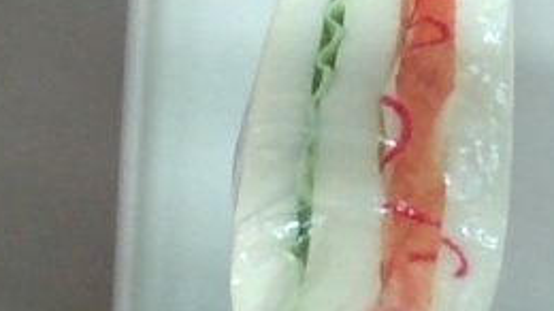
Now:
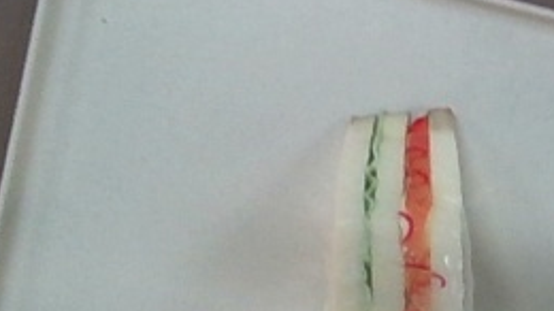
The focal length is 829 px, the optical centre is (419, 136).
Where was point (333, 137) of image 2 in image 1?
[531, 22]
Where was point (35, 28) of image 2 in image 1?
out of view
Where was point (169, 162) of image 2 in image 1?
hidden
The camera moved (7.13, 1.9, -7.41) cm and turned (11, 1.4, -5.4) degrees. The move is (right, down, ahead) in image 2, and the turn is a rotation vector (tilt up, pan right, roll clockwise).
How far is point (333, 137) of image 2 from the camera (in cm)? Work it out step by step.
In image 1: (531, 22)
Lens distortion: small
With the camera's turn undone = (531, 22) rotated by (-11, -1.4, 5.4) degrees = (512, 192)
Shift in x = 512 - 333 = 179 px
Pixels from centre = 512 - 419 = 93 px
Depth = (focal length * move right - pixels from centre * move ahead) / shift = (829 * 7.13 - 93 * (-7.41)) / 179 = (5910.77 - (-689.13)) / 179 = 6599.9 / 179 = 36.9 cm
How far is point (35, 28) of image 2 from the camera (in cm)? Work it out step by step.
In image 1: out of view, so can't triangulate
Depth ~ 36.2 cm
